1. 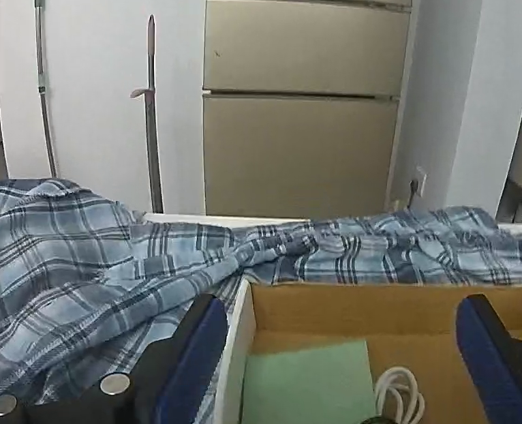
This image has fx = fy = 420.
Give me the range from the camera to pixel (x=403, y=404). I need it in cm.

Roughly 20.5 cm from the viewpoint.

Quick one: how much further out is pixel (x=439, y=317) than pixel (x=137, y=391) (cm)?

Pixel (x=439, y=317) is farther by 17.7 cm.

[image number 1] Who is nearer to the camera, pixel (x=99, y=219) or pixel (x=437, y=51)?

Pixel (x=99, y=219) is the nearer one.

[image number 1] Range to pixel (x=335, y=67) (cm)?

Approximately 100.8 cm.

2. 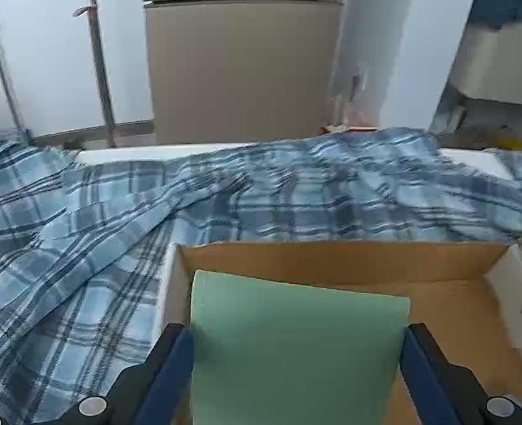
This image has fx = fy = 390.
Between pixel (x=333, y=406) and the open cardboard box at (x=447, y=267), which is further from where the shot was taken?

The open cardboard box at (x=447, y=267) is further.

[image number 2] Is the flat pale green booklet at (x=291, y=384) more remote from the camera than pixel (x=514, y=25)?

No.

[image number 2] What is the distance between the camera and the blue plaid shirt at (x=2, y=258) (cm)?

Maybe 23.5 cm.

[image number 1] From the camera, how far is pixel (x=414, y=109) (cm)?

Maybe 150.8 cm.

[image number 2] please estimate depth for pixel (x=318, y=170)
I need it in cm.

I'd estimate 32.0 cm.

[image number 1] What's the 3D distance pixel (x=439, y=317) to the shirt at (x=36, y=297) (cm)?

About 28.1 cm.

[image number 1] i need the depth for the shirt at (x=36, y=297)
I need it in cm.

26.4 cm or so.

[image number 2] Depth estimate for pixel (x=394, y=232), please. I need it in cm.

It's 29.5 cm away.

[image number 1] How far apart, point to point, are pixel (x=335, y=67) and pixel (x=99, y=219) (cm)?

Roughly 81.0 cm.

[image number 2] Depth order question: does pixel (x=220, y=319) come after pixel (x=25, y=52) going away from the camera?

No.

